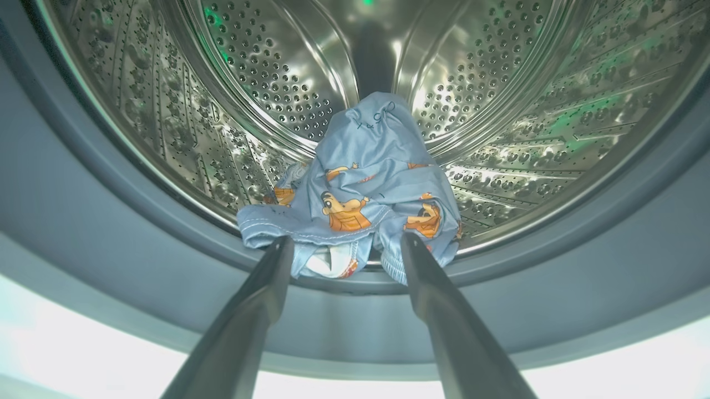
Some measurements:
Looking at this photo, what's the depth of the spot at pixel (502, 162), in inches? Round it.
15 inches
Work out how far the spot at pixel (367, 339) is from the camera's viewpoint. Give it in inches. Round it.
6 inches
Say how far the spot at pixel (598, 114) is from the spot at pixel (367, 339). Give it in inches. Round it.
13 inches
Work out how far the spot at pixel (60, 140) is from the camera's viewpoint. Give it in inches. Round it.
4 inches
